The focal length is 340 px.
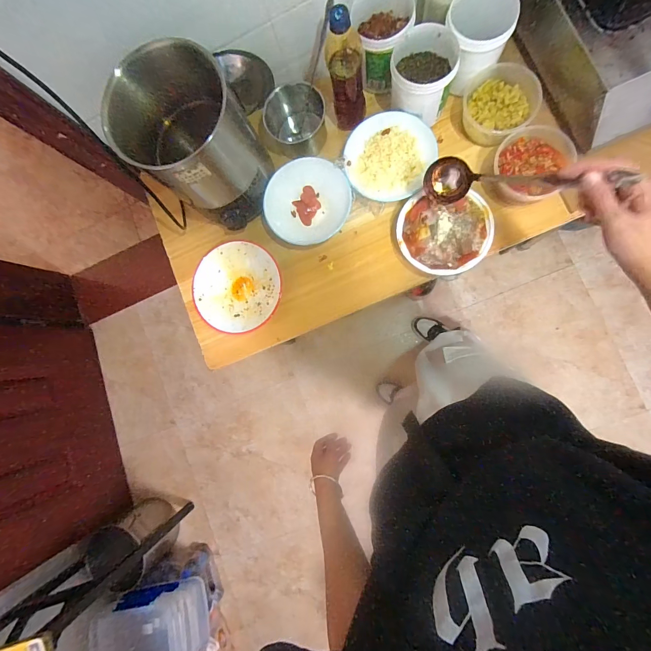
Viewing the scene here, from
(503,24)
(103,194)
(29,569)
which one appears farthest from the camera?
(103,194)

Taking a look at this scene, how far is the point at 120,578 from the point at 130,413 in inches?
24.89

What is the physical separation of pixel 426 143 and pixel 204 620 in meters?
1.695

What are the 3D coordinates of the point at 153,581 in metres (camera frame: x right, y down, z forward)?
(-0.666, 0.990, 1.296)

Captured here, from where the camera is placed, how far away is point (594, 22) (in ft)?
1.684

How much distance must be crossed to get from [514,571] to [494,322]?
4.091 ft

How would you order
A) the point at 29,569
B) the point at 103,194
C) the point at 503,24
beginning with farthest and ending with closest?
the point at 103,194 > the point at 29,569 > the point at 503,24

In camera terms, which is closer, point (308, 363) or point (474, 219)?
point (474, 219)

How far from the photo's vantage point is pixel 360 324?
1410 mm

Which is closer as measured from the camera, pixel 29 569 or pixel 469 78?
pixel 469 78

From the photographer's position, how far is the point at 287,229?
2.207 ft

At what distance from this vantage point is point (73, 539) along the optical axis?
123.8 cm

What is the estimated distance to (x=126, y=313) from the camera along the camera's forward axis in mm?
1534

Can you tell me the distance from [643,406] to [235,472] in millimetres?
1601

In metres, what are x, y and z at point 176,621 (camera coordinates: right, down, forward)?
(-0.525, 1.040, 1.177)

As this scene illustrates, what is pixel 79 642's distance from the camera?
44.35 inches

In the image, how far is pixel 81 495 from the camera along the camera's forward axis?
129.2 cm

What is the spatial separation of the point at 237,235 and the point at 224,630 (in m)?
1.649

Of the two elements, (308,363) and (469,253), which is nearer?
(469,253)

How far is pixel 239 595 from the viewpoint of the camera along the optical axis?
146.7cm

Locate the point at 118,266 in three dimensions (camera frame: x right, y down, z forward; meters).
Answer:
(-1.092, -0.310, 1.763)

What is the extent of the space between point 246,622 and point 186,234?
1622 mm

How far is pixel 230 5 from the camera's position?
567 mm
